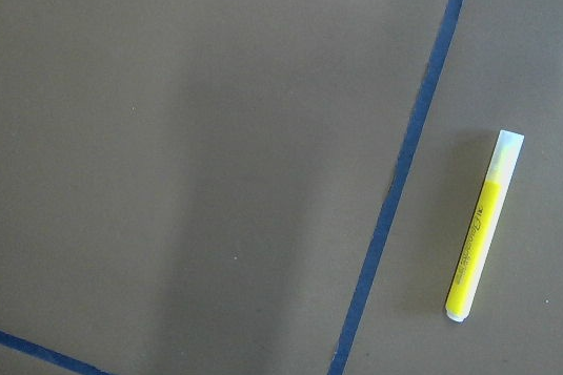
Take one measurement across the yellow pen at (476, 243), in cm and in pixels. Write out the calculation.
Real size ≈ 13.1 cm
Edge pixels: (454, 319), (511, 132)
Size in the image = sqrt((511 - 454)^2 + (319 - 132)^2) = 195 px
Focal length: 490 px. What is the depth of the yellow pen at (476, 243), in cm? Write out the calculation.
Distance = focal length * real size / size in the image = 490 * 13.1 / 195 = 32.9 cm
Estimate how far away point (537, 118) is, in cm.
32.8
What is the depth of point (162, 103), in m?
0.351
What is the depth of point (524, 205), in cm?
33.1
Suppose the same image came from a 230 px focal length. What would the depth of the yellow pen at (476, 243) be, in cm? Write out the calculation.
Distance = focal length * real size / size in the image = 230 * 13.1 / 195 = 15.5 cm
